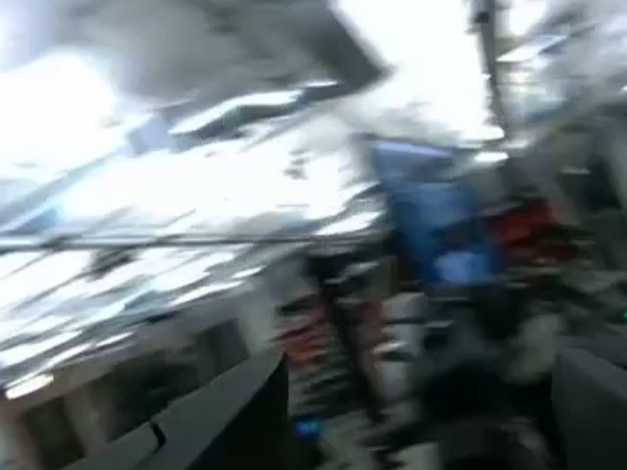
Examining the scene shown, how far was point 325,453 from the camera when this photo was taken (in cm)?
506.8

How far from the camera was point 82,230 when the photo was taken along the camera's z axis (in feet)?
15.060

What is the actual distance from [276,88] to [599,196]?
8.340ft

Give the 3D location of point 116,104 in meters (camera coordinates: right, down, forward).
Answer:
(-1.195, -0.799, 3.726)

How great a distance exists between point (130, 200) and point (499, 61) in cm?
286.5

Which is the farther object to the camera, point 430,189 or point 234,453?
point 430,189

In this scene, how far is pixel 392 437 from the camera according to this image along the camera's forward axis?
118.7 centimetres

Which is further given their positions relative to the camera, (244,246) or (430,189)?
(244,246)

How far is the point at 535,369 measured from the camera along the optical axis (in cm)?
111.6

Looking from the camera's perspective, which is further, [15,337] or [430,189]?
[15,337]

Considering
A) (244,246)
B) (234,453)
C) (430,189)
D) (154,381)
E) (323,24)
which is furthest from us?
(244,246)

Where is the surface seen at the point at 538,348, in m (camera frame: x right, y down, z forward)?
(0.508, 0.254, 1.246)

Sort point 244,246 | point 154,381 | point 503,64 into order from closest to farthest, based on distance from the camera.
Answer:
point 503,64 → point 154,381 → point 244,246

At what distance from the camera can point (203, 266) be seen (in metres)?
5.128

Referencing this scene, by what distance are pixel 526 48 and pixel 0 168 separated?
3.571 meters

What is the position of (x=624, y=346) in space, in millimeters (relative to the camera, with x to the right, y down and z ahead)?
(650, 231, 1134)

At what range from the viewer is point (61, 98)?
3538mm

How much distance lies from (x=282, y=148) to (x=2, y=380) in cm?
282.0

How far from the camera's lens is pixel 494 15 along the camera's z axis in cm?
377.6

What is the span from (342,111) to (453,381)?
392.6 cm

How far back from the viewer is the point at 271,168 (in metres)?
4.543

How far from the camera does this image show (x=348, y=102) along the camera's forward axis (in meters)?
4.211

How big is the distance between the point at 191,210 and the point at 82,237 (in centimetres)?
83.8
